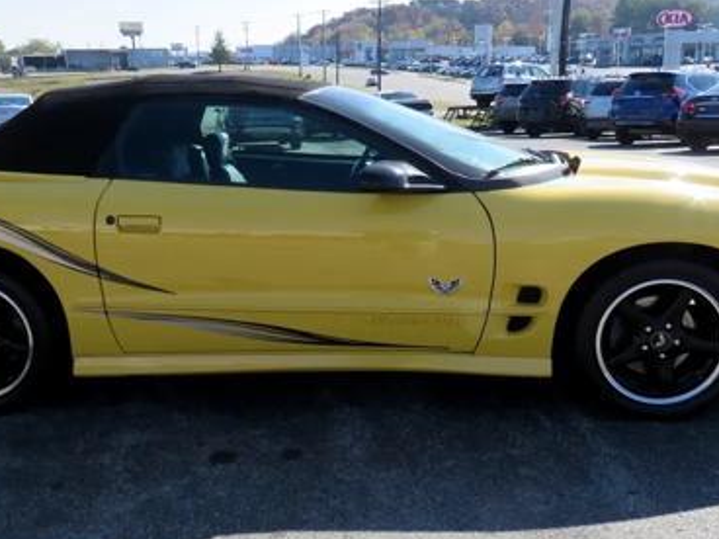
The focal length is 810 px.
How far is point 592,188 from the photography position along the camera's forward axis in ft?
11.3

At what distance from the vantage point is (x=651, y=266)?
3.31 metres

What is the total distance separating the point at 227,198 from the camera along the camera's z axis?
333 centimetres

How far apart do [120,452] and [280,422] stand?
0.67m

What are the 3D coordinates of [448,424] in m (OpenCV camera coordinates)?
(0.37, 0.65, 3.43)

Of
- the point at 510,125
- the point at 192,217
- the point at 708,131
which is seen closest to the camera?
the point at 192,217

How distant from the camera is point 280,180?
11.1 ft

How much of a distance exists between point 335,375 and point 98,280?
1.26 m

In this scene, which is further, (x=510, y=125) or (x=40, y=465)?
(x=510, y=125)

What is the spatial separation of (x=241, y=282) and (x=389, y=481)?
993 mm

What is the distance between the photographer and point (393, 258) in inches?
128

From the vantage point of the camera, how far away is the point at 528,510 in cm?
280

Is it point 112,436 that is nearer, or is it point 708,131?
point 112,436

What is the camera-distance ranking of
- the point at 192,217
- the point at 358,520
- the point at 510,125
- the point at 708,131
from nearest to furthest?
the point at 358,520
the point at 192,217
the point at 708,131
the point at 510,125

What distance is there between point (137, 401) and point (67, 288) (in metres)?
0.66

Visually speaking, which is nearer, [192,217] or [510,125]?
[192,217]

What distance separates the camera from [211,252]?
3297 millimetres

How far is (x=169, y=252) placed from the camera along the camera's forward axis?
3.31m

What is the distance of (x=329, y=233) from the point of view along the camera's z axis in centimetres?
325

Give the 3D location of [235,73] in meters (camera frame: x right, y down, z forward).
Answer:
(-0.57, -0.91, 3.68)

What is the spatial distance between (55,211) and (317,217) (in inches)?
43.7

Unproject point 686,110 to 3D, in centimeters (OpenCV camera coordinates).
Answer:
(649, -318, 1633)

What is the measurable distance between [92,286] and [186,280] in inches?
16.0
